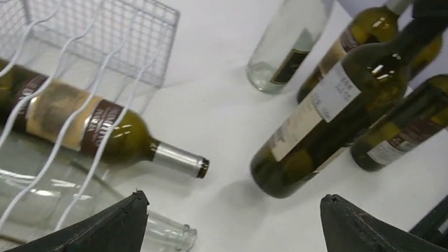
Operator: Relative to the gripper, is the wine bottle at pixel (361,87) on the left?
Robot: No
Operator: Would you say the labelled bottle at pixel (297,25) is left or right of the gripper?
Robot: Right
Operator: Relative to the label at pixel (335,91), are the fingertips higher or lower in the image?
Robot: Lower
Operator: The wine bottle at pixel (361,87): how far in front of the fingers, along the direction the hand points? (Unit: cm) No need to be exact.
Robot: 16 centimeters
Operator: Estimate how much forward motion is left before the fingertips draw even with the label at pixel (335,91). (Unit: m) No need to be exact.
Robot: 0.18 meters
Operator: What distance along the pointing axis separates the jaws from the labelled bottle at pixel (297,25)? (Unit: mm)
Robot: 378 millimeters
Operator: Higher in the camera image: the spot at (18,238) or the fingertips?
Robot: The fingertips
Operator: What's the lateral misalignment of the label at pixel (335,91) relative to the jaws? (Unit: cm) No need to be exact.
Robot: 9 centimeters right
